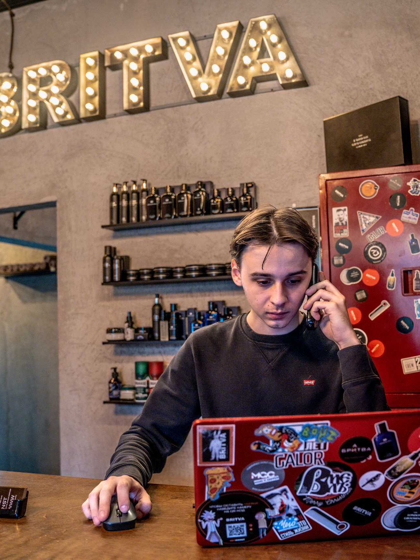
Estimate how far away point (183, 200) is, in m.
2.39
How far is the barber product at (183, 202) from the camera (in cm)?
240.9
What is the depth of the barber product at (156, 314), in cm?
243.4
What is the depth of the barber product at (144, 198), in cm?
248.6
